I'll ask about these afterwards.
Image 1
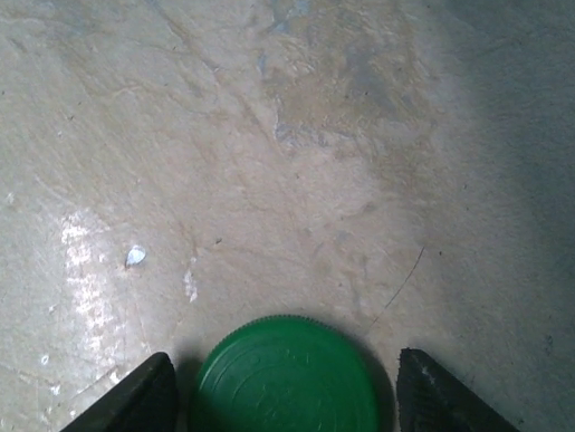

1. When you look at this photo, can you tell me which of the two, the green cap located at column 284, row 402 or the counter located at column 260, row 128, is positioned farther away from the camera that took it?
Farther: the counter
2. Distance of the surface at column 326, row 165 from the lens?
Around 11 cm.
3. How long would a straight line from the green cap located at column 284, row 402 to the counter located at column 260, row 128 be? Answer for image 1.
It comes to 7 cm.
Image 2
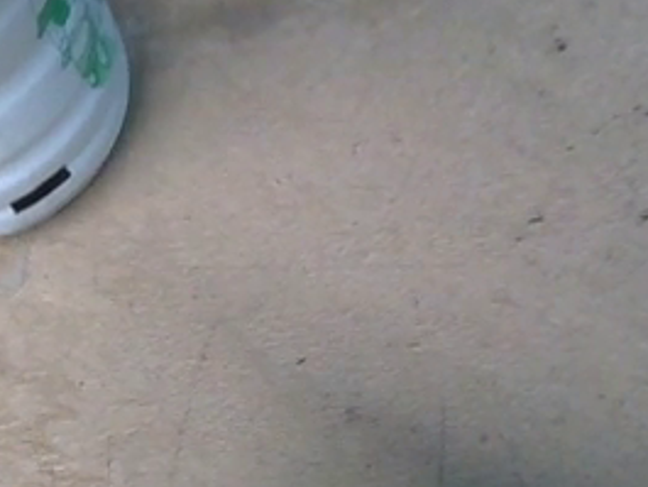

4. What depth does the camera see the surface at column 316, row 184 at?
20 cm, roughly.
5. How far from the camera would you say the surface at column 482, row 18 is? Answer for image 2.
The surface at column 482, row 18 sits about 21 cm away.
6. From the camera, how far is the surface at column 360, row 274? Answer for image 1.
The surface at column 360, row 274 sits about 10 cm away.
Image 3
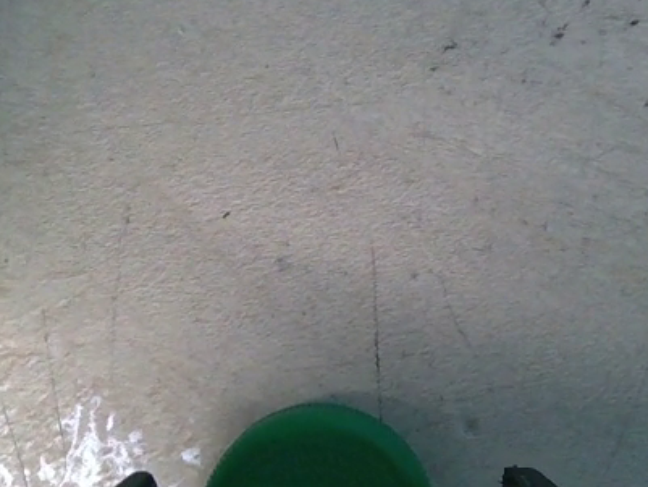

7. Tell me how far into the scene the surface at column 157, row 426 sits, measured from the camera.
That's 11 cm.
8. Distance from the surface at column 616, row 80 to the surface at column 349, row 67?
Roughly 5 cm.
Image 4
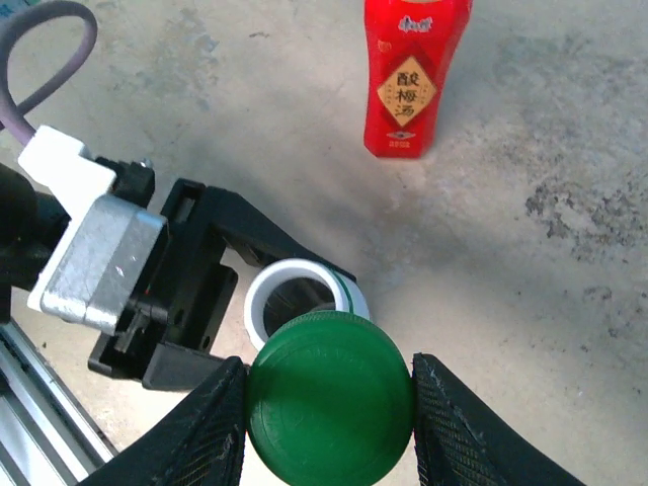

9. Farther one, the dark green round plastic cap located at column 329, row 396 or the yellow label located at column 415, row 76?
The more distant is the yellow label.
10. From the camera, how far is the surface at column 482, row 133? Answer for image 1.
The surface at column 482, row 133 sits about 11 cm away.
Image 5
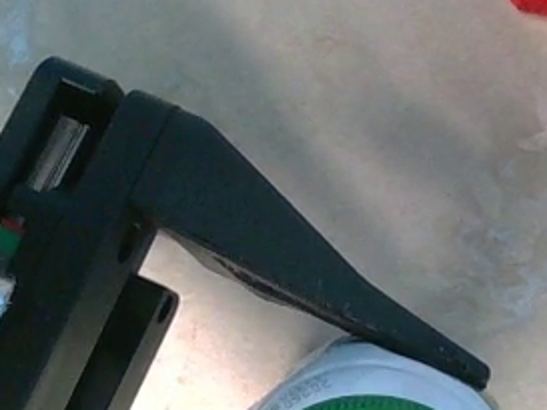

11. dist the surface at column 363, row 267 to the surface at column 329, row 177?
Best guess: 4 cm.
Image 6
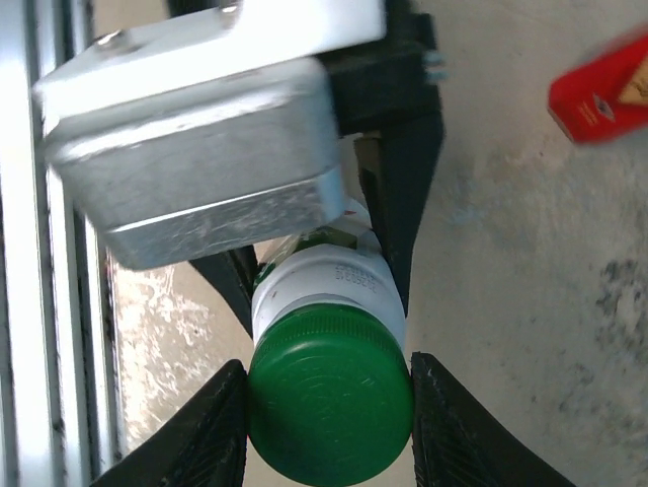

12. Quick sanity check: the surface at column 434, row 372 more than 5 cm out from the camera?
yes
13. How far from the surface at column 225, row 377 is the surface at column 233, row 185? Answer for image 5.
Looks like 16 cm.
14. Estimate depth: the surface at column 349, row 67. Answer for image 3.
Somewhere near 12 cm.
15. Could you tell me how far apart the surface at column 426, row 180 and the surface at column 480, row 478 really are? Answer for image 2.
Estimated: 6 cm.
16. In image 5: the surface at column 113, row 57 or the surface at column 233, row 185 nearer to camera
Closer: the surface at column 233, row 185
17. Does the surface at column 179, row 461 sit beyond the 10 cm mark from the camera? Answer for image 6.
no
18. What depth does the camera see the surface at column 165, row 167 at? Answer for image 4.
39 cm, roughly.
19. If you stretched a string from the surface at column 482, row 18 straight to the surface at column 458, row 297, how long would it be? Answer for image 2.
It comes to 7 cm.
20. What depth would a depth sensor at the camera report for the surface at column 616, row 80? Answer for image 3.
The surface at column 616, row 80 sits about 12 cm away.
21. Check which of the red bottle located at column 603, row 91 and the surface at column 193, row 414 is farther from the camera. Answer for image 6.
The red bottle located at column 603, row 91, it's more distant.
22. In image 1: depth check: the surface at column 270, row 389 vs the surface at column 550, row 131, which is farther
The surface at column 550, row 131, by depth.
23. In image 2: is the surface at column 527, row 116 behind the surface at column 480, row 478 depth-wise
yes
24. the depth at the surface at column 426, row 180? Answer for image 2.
Looks like 20 cm.
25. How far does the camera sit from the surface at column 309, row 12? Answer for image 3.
Looks like 13 cm.
